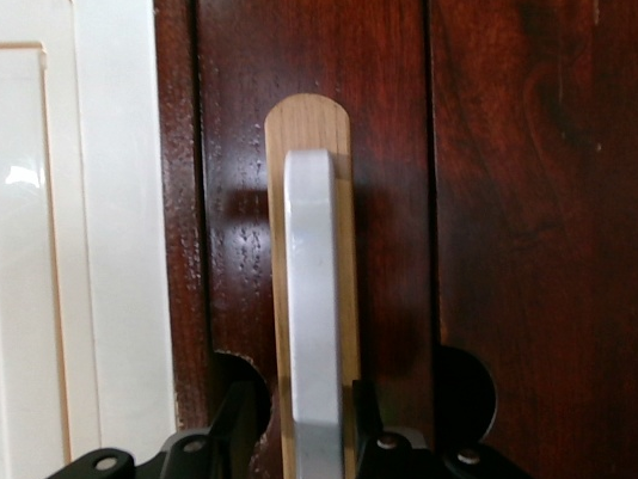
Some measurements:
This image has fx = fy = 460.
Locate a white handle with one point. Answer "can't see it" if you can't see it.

(x=311, y=335)

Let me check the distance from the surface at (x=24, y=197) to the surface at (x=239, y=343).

About 0.091 m.

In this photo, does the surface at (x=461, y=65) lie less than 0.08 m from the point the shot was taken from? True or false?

False.

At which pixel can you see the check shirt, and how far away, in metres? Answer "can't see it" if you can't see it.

can't see it

